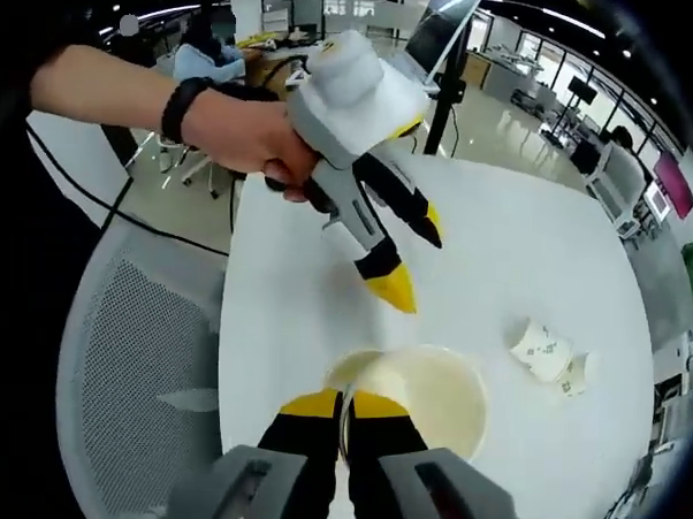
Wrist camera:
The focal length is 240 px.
In this picture, how far from the camera is the point at (511, 137)? Tell me briefly.
I'd say 2.222 meters.
Please compute the straight-line distance between the point at (518, 412) and the point at (357, 195). Tell me briefly.
That's roughly 0.340 meters.
How far is the point at (289, 308) from me, looking through this camera? Tell me briefly.
Maybe 0.277 meters.
How far do you reckon the point at (318, 195) is from the point at (412, 325)? Tell me briefly.
0.197 meters or so.
